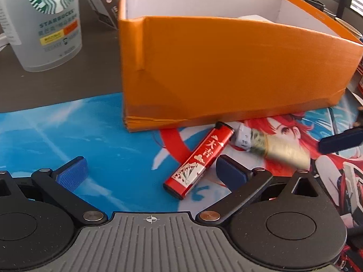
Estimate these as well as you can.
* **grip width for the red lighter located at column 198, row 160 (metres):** 0.016
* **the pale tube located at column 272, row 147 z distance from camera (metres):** 0.149
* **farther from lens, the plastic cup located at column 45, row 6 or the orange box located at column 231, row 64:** plastic cup
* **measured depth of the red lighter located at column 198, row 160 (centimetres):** 14.1
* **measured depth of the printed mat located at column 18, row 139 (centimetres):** 17.0
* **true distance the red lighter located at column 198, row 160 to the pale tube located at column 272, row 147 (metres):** 0.071
